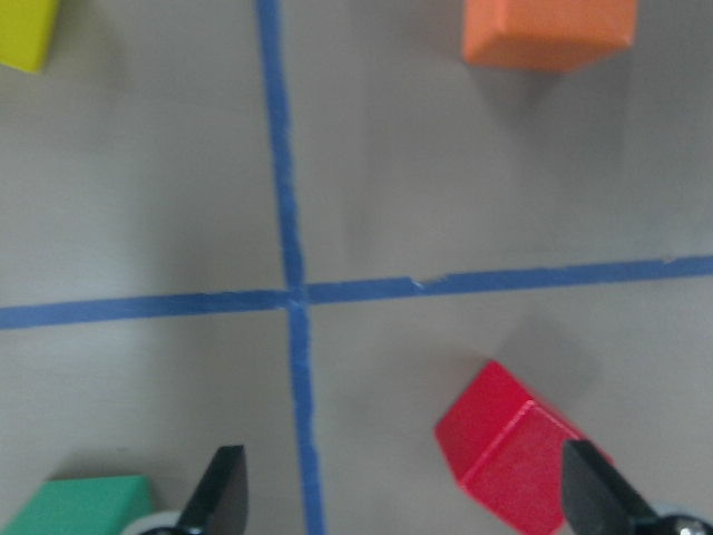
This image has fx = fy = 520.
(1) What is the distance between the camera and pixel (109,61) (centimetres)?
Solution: Approximately 21.4 centimetres.
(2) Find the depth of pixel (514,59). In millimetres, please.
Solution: Approximately 211 millimetres.
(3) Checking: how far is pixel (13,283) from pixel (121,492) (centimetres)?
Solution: Approximately 10.5 centimetres.
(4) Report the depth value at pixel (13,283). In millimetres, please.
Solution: Approximately 227 millimetres.
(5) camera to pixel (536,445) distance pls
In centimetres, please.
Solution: Approximately 20.8 centimetres.
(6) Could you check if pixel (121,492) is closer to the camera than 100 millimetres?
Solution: No.
